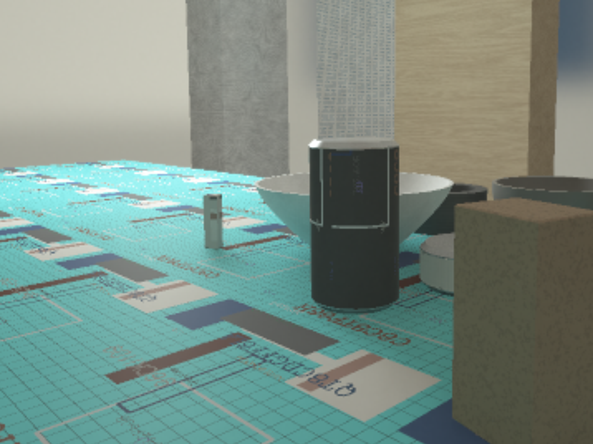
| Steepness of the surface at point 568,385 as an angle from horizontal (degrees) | 90 |
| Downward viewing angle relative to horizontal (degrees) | 11 |
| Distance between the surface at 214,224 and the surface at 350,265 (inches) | 10 |
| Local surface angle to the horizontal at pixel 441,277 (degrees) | 90 |
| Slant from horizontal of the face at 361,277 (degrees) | 90 |
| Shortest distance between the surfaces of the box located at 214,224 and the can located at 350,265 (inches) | 7 |
